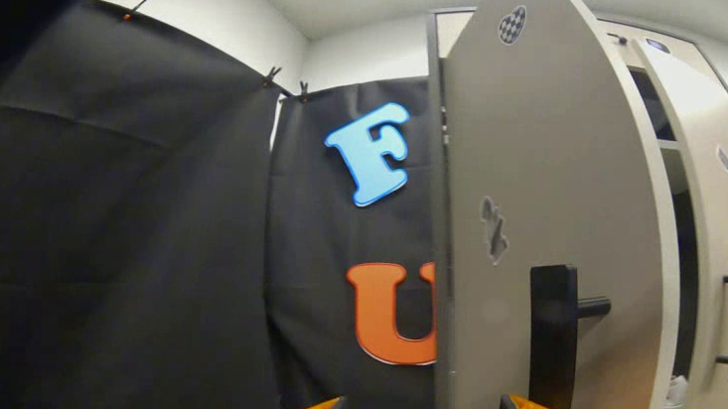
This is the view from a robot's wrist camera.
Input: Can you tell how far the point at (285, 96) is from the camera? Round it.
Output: Maybe 112cm.
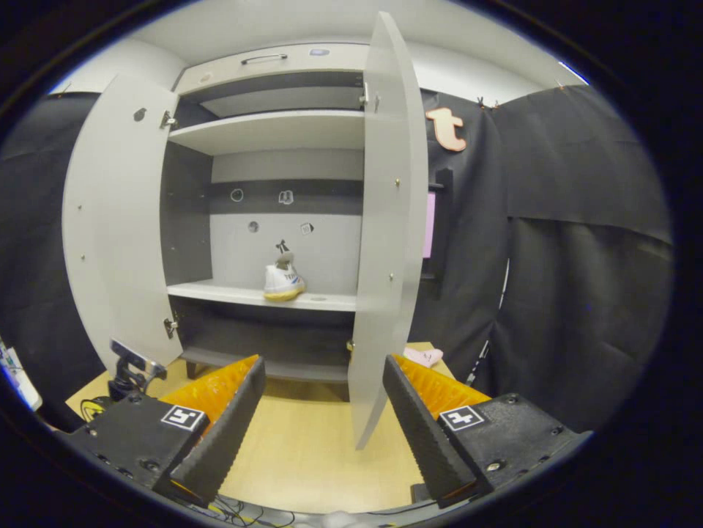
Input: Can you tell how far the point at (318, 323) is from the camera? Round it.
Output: Maybe 76cm.
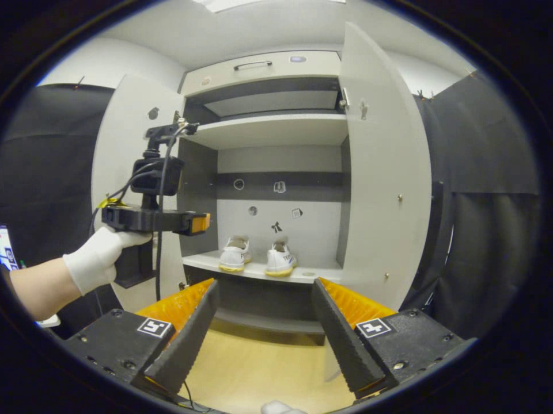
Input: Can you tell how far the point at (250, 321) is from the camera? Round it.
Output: Maybe 46cm.
